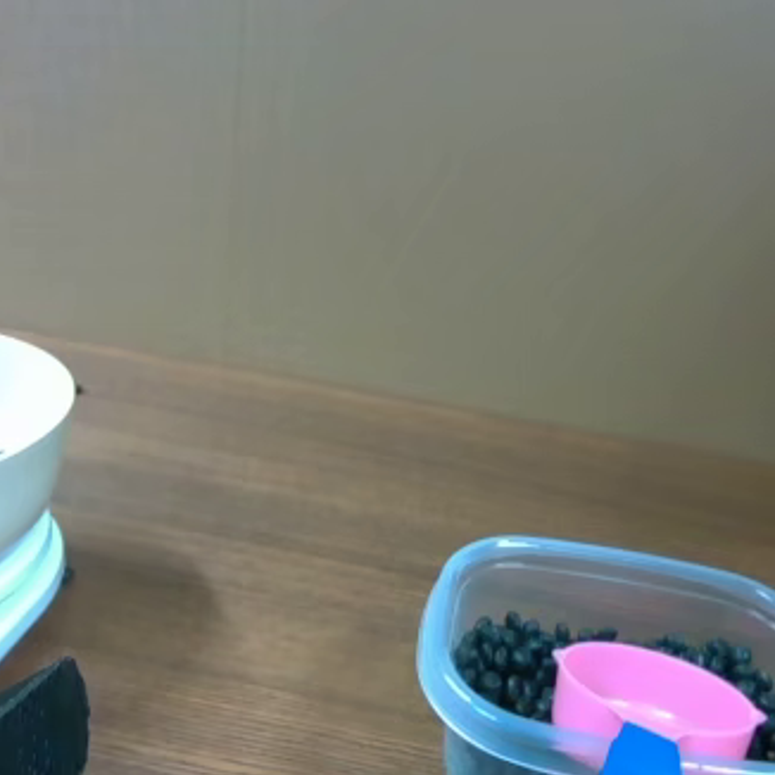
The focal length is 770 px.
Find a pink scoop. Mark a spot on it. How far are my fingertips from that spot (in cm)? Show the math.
Where the fingertips would meet: at (461, 709), depth ≈ 9.5 cm
Pink scoop: at (621, 681), depth ≈ 31.3 cm
Ahead = object depth − fingertip depth = 31.3 − 9.5 = 21.8 cm
Right of the fingertips ≈ 6.5 cm
Down from the fingertips ≈ 6.9 cm
Straight-line distance = √(ahead² + right² + down²) = √(21.8² + 6.5² + 6.9²) = 23.8 cm
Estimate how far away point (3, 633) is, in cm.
31.5
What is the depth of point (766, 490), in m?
0.59
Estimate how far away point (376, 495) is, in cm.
49.5
